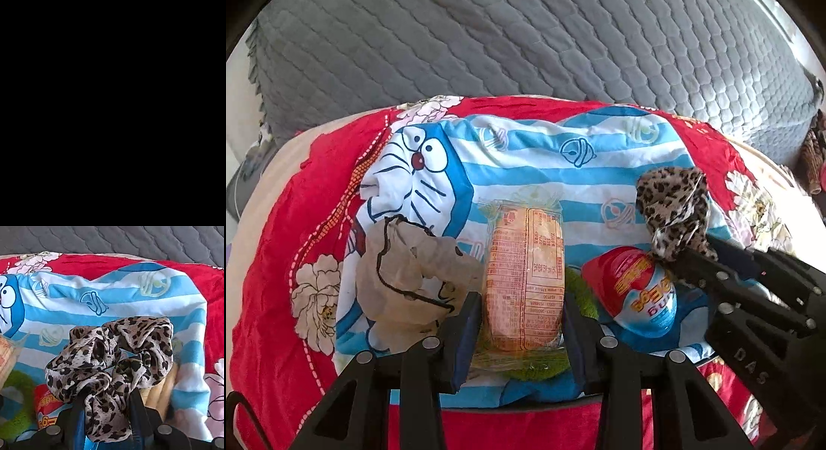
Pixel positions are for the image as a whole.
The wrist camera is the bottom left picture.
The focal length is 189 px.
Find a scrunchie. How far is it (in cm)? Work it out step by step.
Position in the image: (111, 358)
Endpoints: (69, 342), (143, 387)
Apparent size = sqrt((143 - 69)^2 + (387 - 342)^2) = 87 px
Real size: about 5.4 cm
Depth = focal length * real size / apparent size = 189 * 5.4 / 87 = 11.7 cm
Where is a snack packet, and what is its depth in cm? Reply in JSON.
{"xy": [47, 407], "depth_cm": 12.8}
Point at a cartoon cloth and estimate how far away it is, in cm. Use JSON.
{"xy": [127, 290], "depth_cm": 20.6}
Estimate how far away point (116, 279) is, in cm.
22.3
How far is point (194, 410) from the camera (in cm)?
10.9
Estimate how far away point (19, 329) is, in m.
0.24
